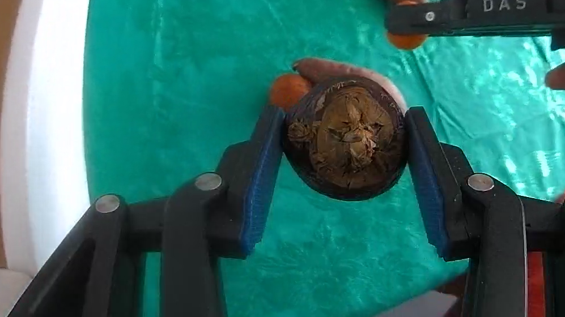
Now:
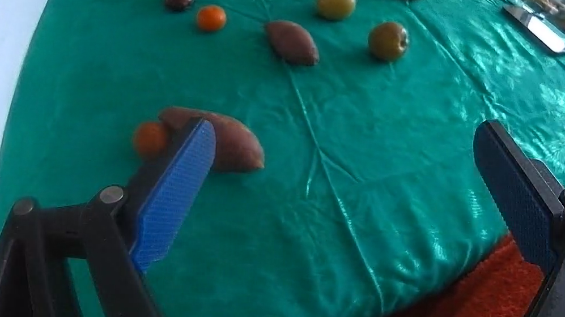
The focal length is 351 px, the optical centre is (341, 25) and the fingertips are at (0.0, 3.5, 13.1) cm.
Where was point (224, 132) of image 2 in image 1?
[374, 84]
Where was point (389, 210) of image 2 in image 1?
[491, 165]
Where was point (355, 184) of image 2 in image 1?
[467, 140]
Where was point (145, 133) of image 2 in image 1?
[284, 85]
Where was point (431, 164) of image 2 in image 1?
[516, 125]
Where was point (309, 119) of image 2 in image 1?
[424, 73]
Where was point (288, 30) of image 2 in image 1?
out of view
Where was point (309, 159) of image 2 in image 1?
[430, 114]
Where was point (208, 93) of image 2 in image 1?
[330, 37]
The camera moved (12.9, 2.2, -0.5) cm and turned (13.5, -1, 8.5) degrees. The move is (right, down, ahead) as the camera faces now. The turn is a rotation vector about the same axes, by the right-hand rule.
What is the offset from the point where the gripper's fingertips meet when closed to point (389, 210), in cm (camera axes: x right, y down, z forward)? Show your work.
In image 1: (491, 165)
Lens distortion: too large to triangulate
Estimated depth ≈ 25.5 cm
Right of the camera ≈ 3.8 cm
Down from the camera ≈ 15.0 cm
Offset = (right, down, depth) - fingertips = (3.8, 15.0, 25.5) - (0.0, 3.5, 13.1) = (3.8, 11.5, 12.4) cm
Would the fingertips close on that exact spot? no
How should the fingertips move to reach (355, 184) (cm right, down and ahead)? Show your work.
In image 1: (467, 140)
Lens distortion: too large to triangulate
Estimated depth ≈ 27.0 cm
Right of the camera ≈ 1.1 cm
Down from the camera ≈ 13.2 cm
Offset = (right, down, depth) - fingertips = (1.1, 13.2, 27.0) - (0.0, 3.5, 13.1) = (1.1, 9.7, 13.9) cm
Would the fingertips close on that exact spot? no
